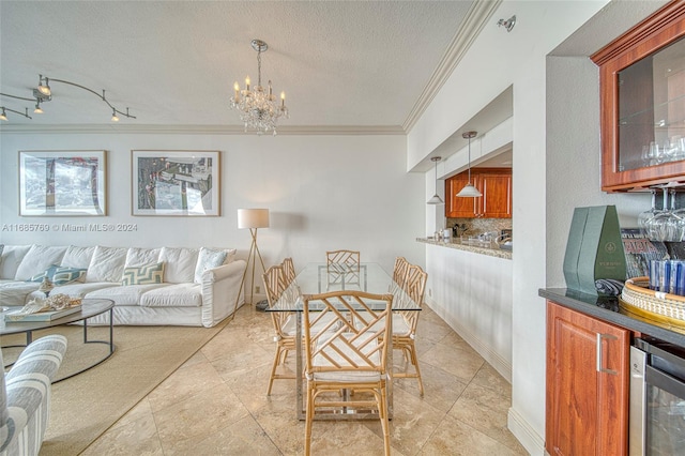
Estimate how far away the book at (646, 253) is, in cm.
127.9
